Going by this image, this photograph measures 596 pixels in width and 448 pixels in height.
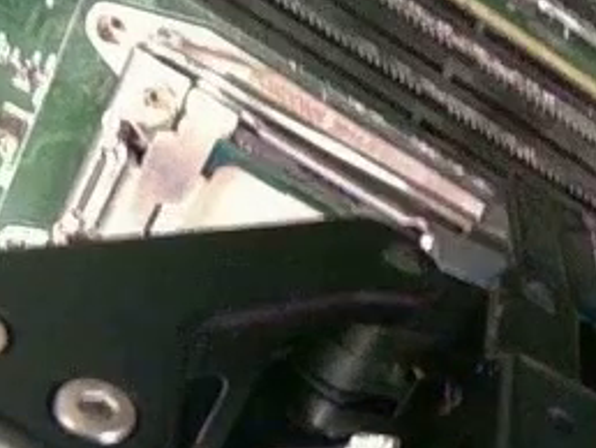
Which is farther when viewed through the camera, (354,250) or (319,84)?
(319,84)

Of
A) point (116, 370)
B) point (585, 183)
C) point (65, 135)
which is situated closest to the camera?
point (116, 370)

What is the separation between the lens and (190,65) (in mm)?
172

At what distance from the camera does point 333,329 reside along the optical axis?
10.3cm

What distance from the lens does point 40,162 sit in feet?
0.64

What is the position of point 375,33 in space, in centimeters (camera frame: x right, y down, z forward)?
(1.4, -3.3, 16.0)

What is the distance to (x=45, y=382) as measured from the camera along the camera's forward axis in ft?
0.24

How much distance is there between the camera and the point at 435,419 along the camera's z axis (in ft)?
0.35

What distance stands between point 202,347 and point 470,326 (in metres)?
0.04

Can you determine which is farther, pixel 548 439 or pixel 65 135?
pixel 65 135

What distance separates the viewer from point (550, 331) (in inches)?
4.32

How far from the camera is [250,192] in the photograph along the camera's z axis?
0.18 m

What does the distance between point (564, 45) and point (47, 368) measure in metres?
0.11

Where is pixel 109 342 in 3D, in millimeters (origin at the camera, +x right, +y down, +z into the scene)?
(-16, 10, 81)

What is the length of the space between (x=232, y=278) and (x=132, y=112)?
89 mm

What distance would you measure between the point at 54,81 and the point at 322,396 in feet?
0.34

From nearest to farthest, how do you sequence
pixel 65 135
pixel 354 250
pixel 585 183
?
pixel 354 250 → pixel 585 183 → pixel 65 135

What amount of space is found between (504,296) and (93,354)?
55 mm

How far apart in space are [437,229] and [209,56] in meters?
0.05

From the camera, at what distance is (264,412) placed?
10.7cm

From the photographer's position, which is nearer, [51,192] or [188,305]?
[188,305]

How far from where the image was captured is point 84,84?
18.3 centimetres

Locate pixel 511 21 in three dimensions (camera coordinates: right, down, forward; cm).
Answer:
(3.5, -3.3, 15.0)
